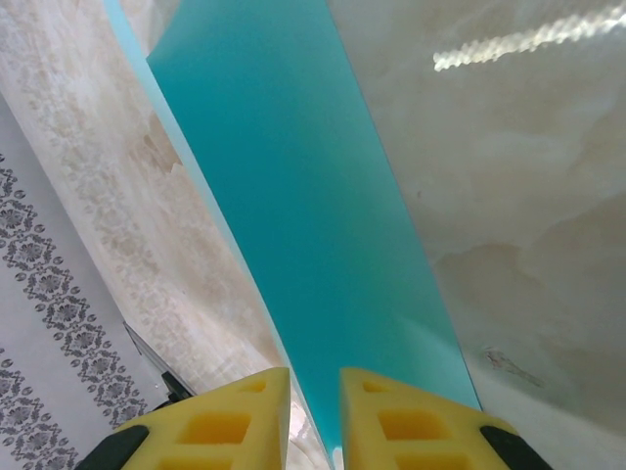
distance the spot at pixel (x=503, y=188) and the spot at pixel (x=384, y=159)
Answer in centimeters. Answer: Approximately 2.6 centimeters.
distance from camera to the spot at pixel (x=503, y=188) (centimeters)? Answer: Approximately 6.8 centimeters.
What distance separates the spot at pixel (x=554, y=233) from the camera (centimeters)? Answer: Approximately 6.5 centimeters.
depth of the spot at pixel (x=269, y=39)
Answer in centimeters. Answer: Approximately 8.8 centimeters.
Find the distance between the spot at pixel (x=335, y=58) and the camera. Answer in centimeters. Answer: Approximately 8.1 centimeters.
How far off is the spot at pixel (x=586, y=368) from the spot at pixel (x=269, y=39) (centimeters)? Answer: Approximately 9.5 centimeters.
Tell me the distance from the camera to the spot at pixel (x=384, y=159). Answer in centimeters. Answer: Approximately 8.5 centimeters.
